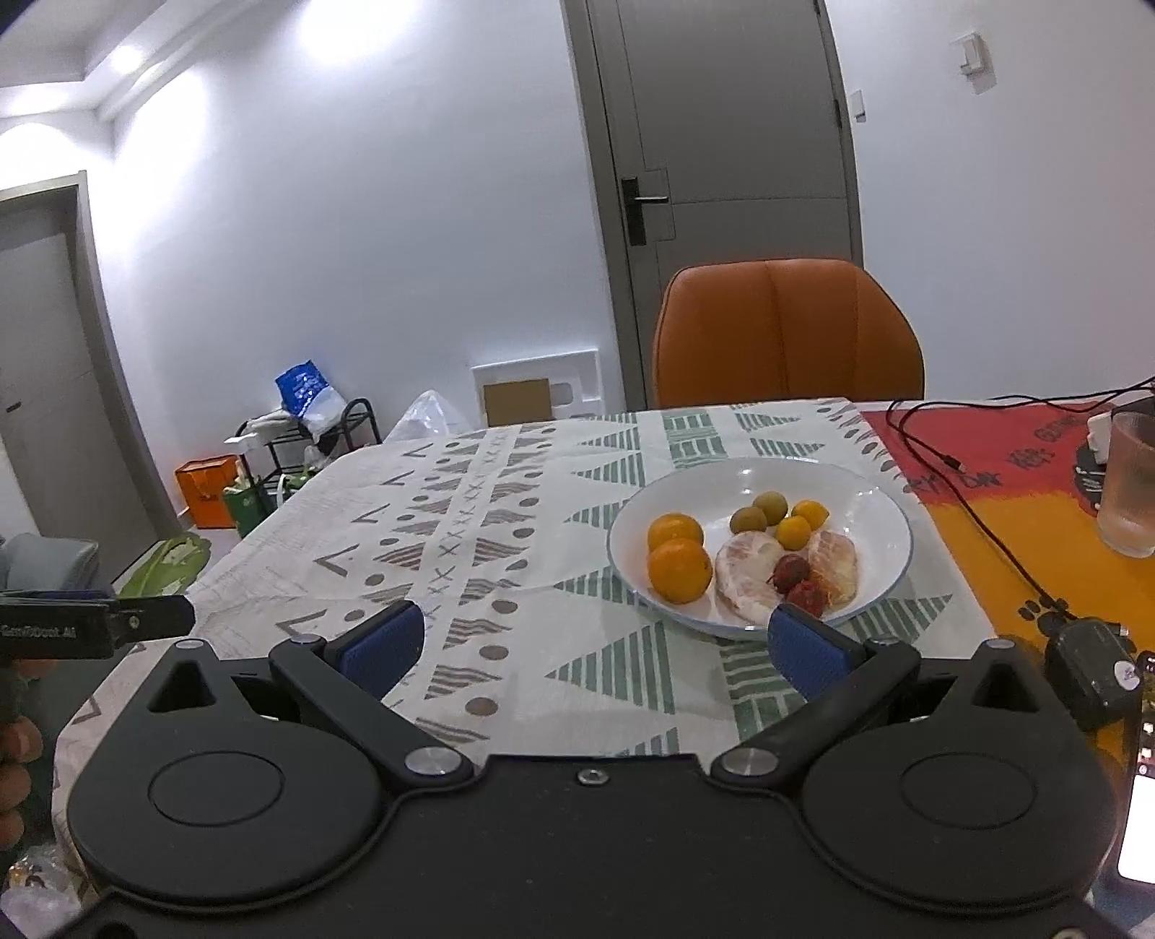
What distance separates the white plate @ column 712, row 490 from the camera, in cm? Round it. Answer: 42 cm.
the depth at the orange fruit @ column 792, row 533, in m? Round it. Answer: 0.36 m.
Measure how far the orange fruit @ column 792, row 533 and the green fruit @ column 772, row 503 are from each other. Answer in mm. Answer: 37 mm.
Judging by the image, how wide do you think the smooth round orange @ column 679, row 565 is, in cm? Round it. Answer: 4 cm.
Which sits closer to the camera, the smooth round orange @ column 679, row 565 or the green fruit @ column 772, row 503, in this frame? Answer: The smooth round orange.
